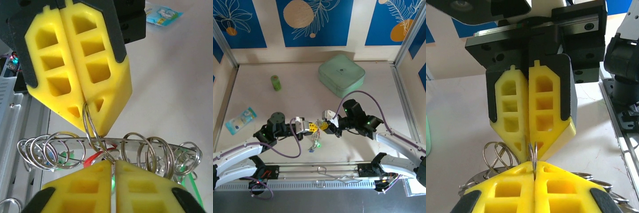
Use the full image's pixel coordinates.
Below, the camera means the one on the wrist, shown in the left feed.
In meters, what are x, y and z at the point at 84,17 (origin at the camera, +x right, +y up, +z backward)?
(-0.011, 0.043, -0.084)

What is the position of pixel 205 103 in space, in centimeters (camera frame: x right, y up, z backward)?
(18.4, 0.5, -31.7)

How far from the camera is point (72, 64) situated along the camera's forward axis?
0.08 m

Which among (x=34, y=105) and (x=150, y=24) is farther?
(x=150, y=24)

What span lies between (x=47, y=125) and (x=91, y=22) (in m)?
0.27

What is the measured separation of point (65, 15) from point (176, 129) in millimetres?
265

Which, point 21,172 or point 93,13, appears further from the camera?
point 21,172

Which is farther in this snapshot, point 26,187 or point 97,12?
point 26,187

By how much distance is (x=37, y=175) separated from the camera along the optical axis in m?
0.27

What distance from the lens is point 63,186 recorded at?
0.214 ft

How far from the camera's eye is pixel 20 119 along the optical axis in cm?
33.4

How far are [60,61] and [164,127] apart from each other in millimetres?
251

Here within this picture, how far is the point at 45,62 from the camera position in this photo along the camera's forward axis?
3.41 inches

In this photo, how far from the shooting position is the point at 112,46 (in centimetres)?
8.1

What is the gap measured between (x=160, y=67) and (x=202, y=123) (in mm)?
150

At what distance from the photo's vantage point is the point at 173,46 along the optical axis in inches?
16.35

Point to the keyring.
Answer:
(139, 143)

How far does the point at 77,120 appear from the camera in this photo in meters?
0.08
